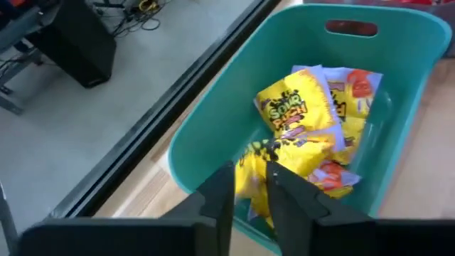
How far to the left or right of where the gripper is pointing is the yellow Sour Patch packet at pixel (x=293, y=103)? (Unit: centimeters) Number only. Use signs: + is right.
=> 5
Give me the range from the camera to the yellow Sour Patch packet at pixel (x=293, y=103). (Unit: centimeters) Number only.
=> 21
